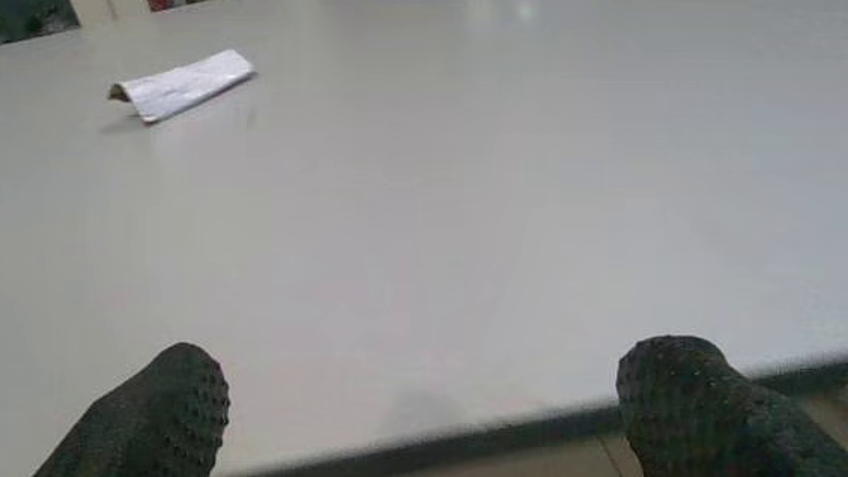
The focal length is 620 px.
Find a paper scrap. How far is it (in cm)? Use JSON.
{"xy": [181, 86], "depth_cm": 43.2}
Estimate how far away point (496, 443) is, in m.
0.177
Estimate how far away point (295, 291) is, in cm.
23.8
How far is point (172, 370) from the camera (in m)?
0.087
